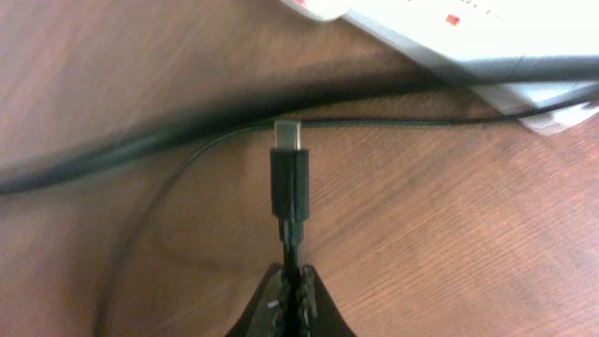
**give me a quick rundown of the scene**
A black cable with a metal-tipped plug points up the frame from dark gripper fingers at the bottom edge. Behind it are a brown wood-look surface, a thick and a thin dark cable, and part of a blurry white object at the top right.

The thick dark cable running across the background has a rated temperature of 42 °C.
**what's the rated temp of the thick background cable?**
42 °C

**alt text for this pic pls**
A black cable's plug points up over a brown wood-look surface with other dark cables behind it.

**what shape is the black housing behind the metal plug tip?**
Roughly rectangular, longer than wide

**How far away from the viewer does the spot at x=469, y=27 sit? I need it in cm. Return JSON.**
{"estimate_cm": 12.3}

